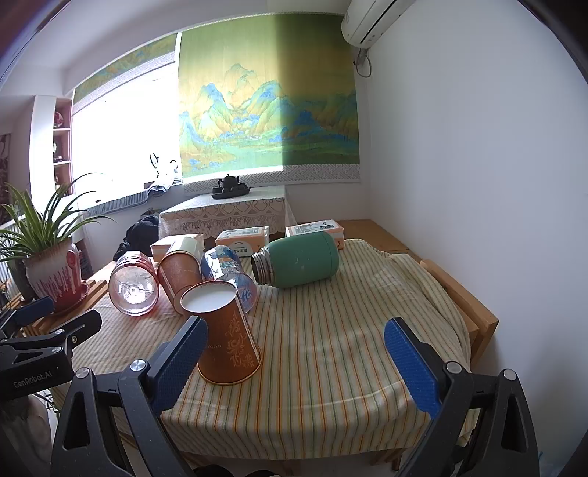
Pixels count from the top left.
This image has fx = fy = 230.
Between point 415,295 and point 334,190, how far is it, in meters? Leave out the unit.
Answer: 1.60
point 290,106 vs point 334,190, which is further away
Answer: point 334,190
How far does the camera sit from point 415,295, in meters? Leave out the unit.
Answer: 0.29
